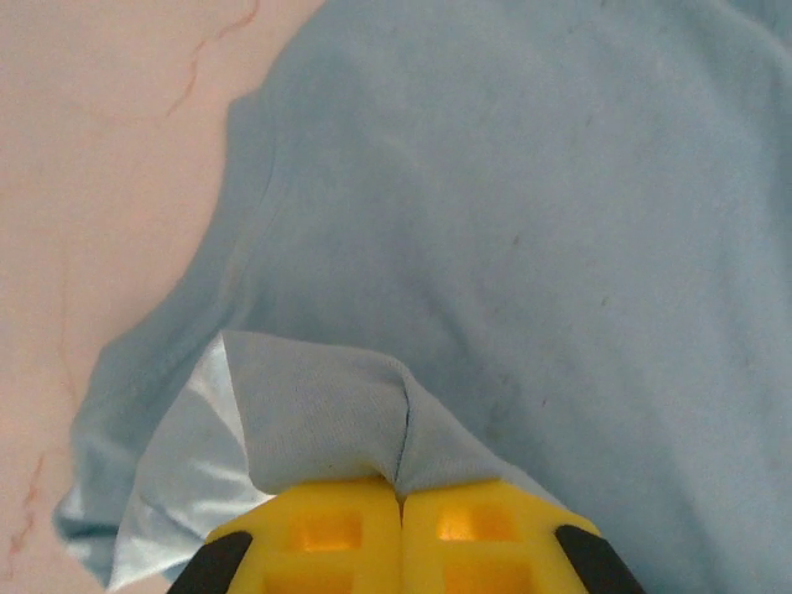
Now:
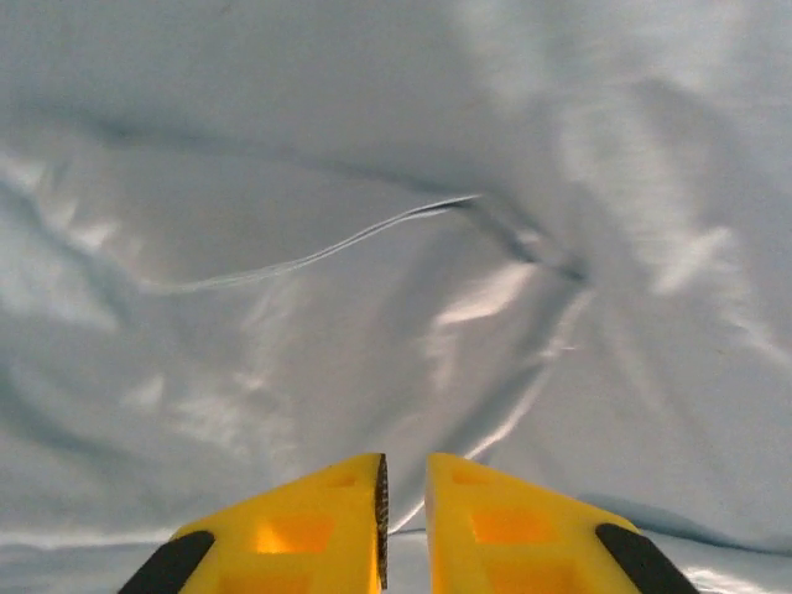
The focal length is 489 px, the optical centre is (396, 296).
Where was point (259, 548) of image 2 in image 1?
on the gripper
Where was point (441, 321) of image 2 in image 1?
hidden
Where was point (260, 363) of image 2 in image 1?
hidden
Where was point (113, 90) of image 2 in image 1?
[405, 357]
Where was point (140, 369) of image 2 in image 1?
hidden
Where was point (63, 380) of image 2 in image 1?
hidden
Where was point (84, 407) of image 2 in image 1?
hidden
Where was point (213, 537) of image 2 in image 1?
on the gripper
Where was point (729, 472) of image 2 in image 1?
out of view
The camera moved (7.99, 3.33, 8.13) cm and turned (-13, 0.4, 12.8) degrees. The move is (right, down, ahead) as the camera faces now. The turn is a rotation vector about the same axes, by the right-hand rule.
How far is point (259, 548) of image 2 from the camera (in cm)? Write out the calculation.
Same point in image 1: it moves with the camera, so can't triangulate
Estimated depth ≈ 6.2 cm
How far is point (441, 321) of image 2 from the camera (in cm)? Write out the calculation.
Same point in image 1: hidden, so can't triangulate
Estimated depth ≈ 15.8 cm
